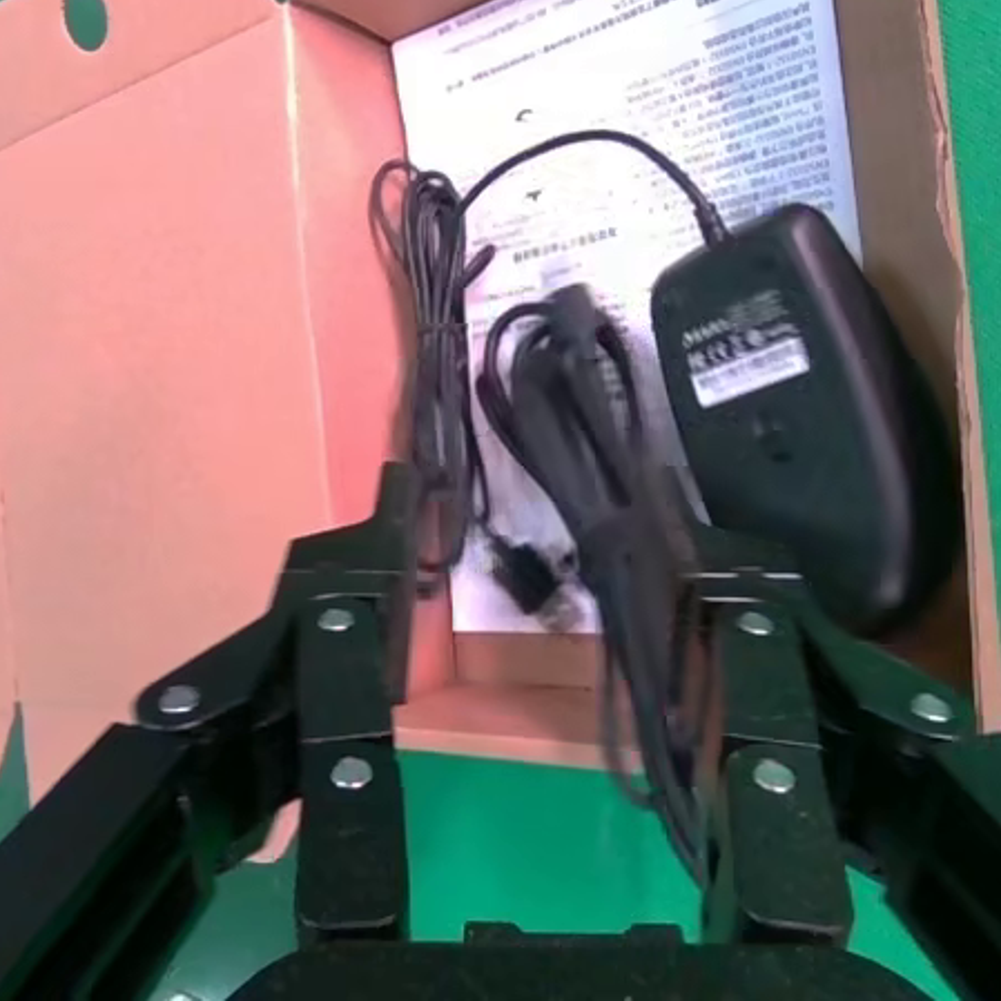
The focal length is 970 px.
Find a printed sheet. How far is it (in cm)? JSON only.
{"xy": [643, 65], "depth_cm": 27.4}
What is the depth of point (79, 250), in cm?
36.6
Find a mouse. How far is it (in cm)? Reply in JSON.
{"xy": [799, 409], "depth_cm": 22.1}
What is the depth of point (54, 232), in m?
0.375
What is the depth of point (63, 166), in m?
0.369
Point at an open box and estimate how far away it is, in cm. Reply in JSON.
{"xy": [128, 357], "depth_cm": 35.3}
